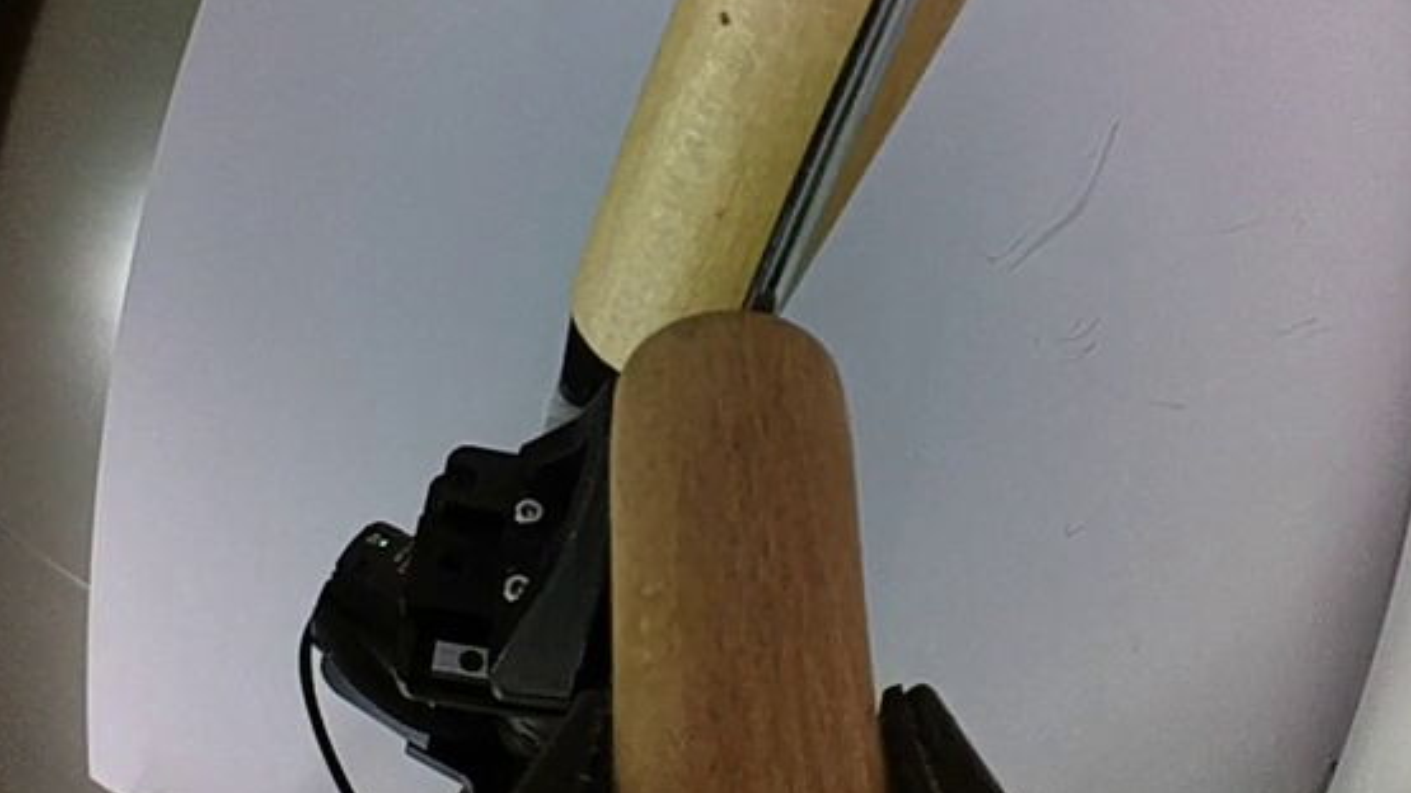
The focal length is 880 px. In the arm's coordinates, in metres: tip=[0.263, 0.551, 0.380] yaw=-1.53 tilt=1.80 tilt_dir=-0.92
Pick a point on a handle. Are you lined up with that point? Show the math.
Handle: at (733, 583)
Spot straight below the gripper: right of the image
Error right in the image ~ 0.011 m (measured in the arm's xy plane; from this camera angle, the point appears left of the landing spot)
Error up in the image ~ -0.015 m
Image right, in the arm's axes = (cos(yaw), sin(yaw)) = (cos(-1.53), sin(-1.53)) = (0.041, -0.999)
Image up, in the arm's axes = (-sin(yaw), cos(yaw)) = (0.999, 0.041)
Move = error right * image right + error up * image up = 0.011 * (0.041, -0.999) + (-0.015) * (0.999, 0.041) = (-0.015, -0.012) m
Goal = tip + move = (0.263, 0.551) + (-0.015, -0.012) = (0.248, 0.539) m
Distance to move = sqrt((-0.015)**2 + (-0.012)**2) = 0.019 m
Lined up (within 0.02 m)? 0.019 < 0.02, so yes
